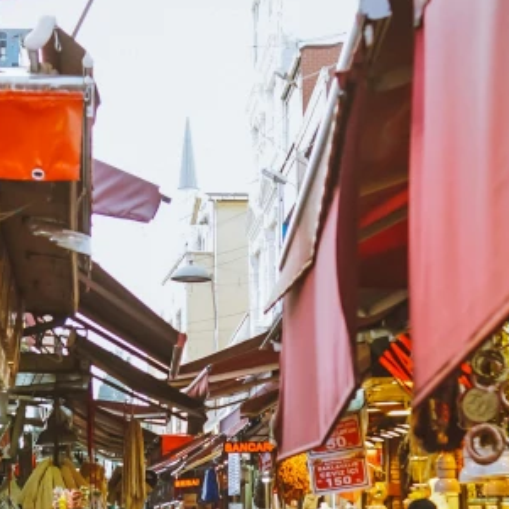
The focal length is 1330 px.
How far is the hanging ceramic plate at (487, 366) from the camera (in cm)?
987.5
